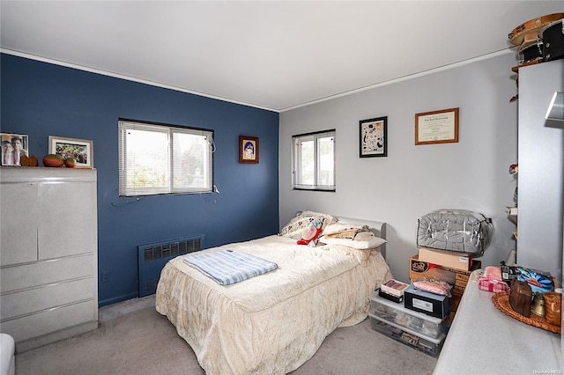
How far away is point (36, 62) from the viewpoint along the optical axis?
267cm

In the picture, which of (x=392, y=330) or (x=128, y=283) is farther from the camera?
(x=128, y=283)

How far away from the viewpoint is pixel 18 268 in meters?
2.25

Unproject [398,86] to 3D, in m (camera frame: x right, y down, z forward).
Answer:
(1.40, -1.21, 3.27)

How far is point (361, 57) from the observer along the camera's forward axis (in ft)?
8.77

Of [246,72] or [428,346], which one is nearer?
[428,346]

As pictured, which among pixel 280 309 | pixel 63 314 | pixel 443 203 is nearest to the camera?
pixel 280 309

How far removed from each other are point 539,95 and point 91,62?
12.3 ft

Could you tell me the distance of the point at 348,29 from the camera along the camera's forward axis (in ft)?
7.09

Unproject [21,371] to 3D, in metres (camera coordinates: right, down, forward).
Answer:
(-1.95, 1.37, 2.04)

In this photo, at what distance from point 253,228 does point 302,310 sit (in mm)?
2388

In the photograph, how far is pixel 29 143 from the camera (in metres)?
2.65

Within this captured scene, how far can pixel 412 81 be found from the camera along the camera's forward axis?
3.15 m

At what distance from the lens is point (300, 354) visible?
213cm

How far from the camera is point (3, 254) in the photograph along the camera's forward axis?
7.18ft

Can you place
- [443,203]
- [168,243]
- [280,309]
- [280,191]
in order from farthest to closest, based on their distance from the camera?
1. [280,191]
2. [168,243]
3. [443,203]
4. [280,309]

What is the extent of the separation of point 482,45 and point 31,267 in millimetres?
4375

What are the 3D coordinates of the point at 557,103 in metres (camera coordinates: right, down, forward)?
(1.01, -0.31, 1.00)

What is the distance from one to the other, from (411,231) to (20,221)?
150 inches

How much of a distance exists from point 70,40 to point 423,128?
3.53 m

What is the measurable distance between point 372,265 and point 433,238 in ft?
2.31

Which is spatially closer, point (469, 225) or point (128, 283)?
point (469, 225)

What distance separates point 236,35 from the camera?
7.38 feet
